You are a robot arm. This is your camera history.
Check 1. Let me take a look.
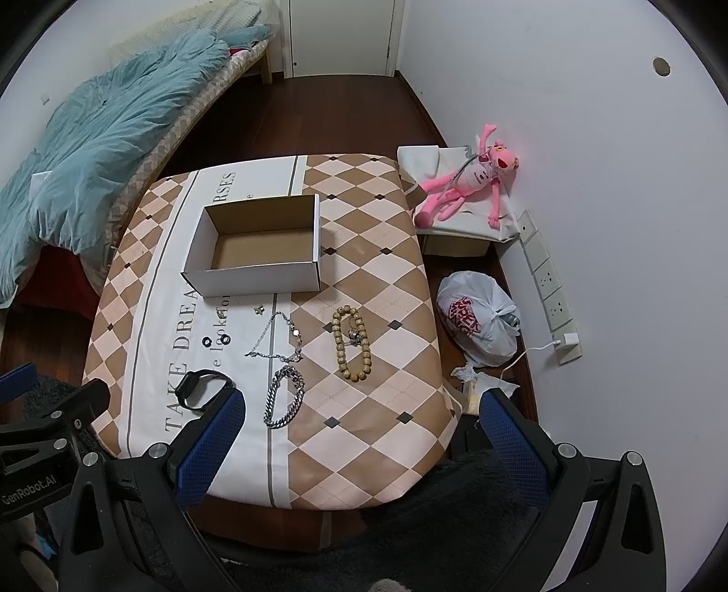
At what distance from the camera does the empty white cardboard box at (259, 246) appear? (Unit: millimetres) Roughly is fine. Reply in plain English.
The empty white cardboard box at (259, 246) lies at roughly 402 mm from the camera.
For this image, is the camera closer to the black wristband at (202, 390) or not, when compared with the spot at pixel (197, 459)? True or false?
false
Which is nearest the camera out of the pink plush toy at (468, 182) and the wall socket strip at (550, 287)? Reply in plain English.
In the comparison between the pink plush toy at (468, 182) and the wall socket strip at (550, 287), the closer to the camera is the wall socket strip.
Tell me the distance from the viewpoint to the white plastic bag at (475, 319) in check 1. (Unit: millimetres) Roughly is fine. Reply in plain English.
The depth of the white plastic bag at (475, 319) in check 1 is 664 mm.
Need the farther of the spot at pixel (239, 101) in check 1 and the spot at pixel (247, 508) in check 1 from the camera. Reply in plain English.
Of the two, the spot at pixel (239, 101) in check 1 and the spot at pixel (247, 508) in check 1, the farther is the spot at pixel (239, 101) in check 1.
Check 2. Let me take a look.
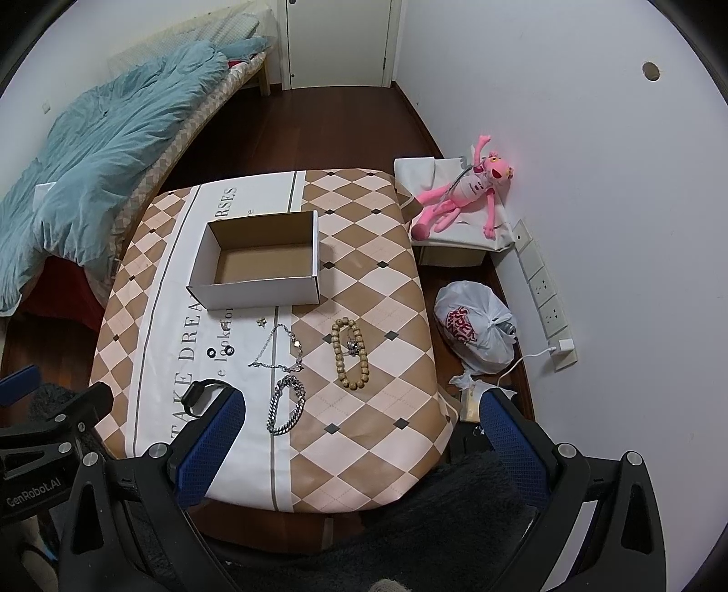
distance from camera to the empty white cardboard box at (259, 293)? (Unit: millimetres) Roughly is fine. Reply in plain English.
Along the camera's viewing axis, the empty white cardboard box at (259, 293) is 355 mm out.
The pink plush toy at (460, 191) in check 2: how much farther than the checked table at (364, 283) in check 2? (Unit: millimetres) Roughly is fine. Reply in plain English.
From the viewpoint, the pink plush toy at (460, 191) in check 2 is farther than the checked table at (364, 283) in check 2 by approximately 394 mm.
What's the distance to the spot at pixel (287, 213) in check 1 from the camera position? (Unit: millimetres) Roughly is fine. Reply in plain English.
Relative to the camera, the spot at pixel (287, 213) in check 1 sits at a depth of 388 mm.
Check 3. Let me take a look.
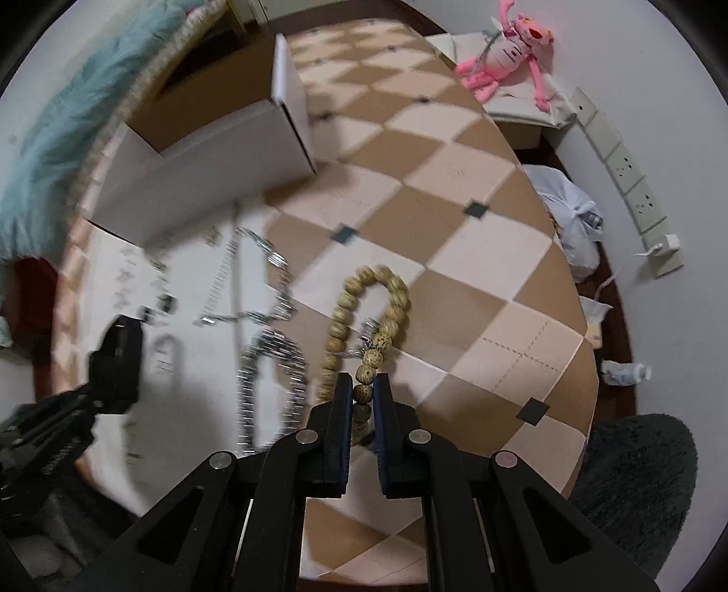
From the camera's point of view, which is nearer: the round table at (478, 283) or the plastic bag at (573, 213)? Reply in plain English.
Between the round table at (478, 283) and the plastic bag at (573, 213), the one closer to the camera is the round table.
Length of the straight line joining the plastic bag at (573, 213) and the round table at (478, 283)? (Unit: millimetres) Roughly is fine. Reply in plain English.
The segment joining the plastic bag at (573, 213) and the round table at (478, 283) has a length of 461 mm.
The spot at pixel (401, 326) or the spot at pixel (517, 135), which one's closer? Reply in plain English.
Looking at the spot at pixel (517, 135) and the spot at pixel (401, 326), what sits nearer the lens is the spot at pixel (401, 326).
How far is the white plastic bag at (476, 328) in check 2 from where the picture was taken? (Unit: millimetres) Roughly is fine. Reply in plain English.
From the lens, the white plastic bag at (476, 328) in check 2 is about 679 mm away.
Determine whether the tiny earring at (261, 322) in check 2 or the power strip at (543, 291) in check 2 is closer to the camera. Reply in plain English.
Of the tiny earring at (261, 322) in check 2 and the power strip at (543, 291) in check 2, the camera is closer to the tiny earring.
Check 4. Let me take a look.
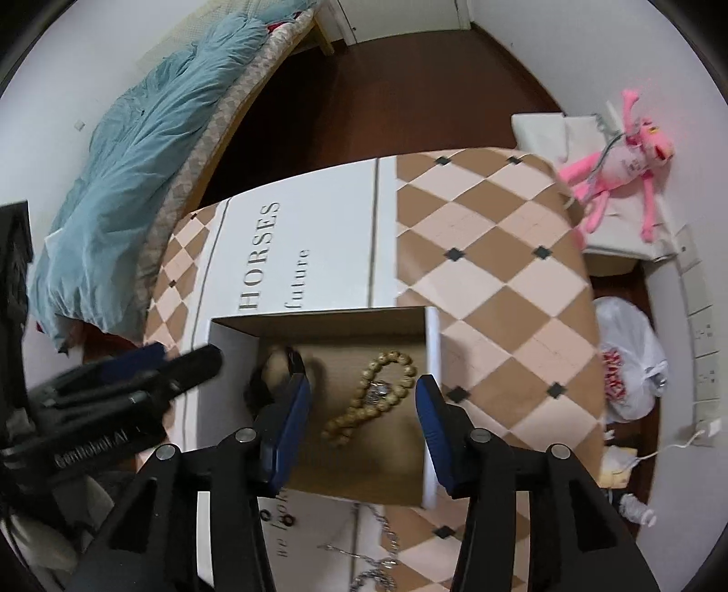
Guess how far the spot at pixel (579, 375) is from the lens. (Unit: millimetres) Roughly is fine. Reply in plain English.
The spot at pixel (579, 375) lies at roughly 172 mm from the camera.
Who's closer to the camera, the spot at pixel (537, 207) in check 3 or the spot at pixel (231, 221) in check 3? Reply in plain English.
Looking at the spot at pixel (537, 207) in check 3 and the spot at pixel (231, 221) in check 3, what sits nearer the lens is the spot at pixel (537, 207) in check 3.
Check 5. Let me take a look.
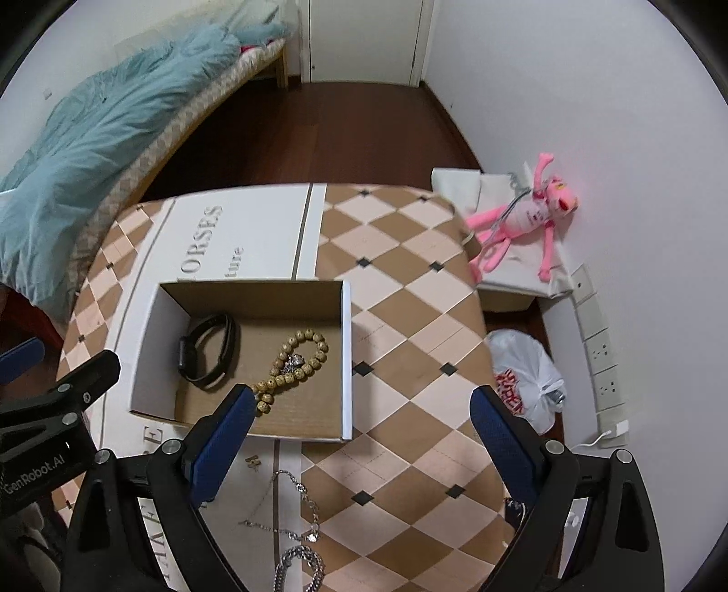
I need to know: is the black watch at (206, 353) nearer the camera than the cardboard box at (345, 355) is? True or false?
false
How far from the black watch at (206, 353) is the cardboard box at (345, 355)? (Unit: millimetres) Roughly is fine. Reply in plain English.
In the real scene, the cardboard box at (345, 355) and the black watch at (206, 353) are separated by 157 mm, point to point.
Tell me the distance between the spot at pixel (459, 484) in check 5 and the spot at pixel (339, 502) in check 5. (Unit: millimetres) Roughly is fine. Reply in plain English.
The real-world distance between the spot at pixel (459, 484) in check 5 and the spot at pixel (339, 502) in check 5 is approximately 107 mm.
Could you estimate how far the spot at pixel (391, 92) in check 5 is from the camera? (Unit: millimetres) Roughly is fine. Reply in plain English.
The camera sees the spot at pixel (391, 92) in check 5 at a depth of 1587 mm.
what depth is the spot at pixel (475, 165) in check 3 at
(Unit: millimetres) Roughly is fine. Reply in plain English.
The spot at pixel (475, 165) in check 3 is at a depth of 161 mm.
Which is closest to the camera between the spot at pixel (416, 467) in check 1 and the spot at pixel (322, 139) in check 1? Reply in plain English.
From the camera's viewpoint, the closer of the spot at pixel (416, 467) in check 1 and the spot at pixel (322, 139) in check 1 is the spot at pixel (416, 467) in check 1.
